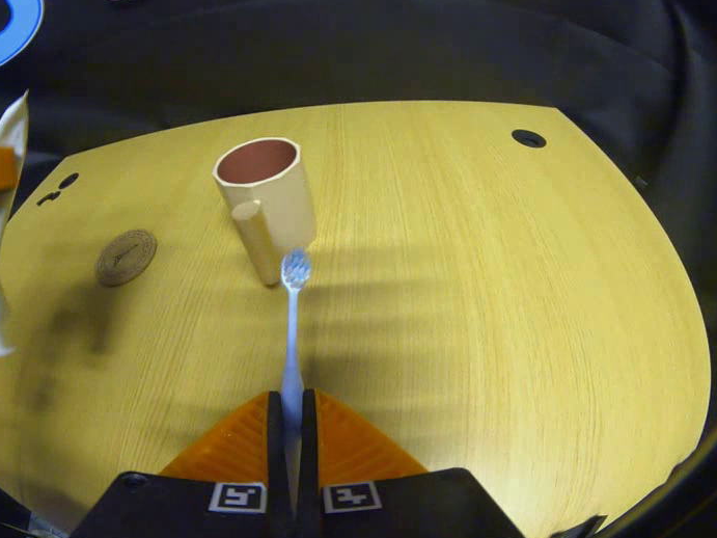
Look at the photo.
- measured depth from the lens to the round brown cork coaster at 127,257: 324mm
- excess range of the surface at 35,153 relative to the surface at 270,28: 126mm
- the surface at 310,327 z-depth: 265mm
